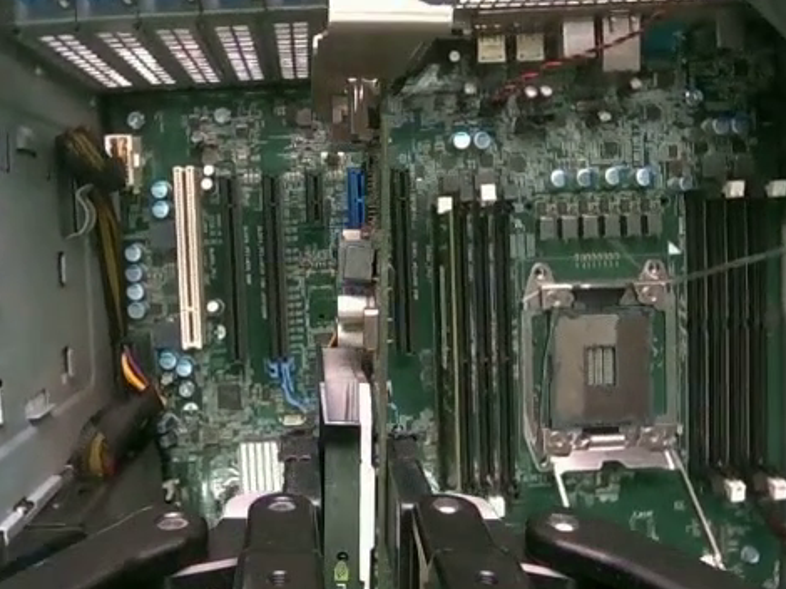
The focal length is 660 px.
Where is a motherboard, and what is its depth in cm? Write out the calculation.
Position in the image: (576, 216)
Endpoints: (127, 306), (776, 306)
Span in the image = 776 - 127 = 649 px
Physical span ≈ 32.0 cm
Distance = focal length · physical span / span in the image = 660 · 32.0 / 649 = 32.5 cm
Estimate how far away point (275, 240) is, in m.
0.32
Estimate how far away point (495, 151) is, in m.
0.32
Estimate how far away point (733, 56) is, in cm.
32.0
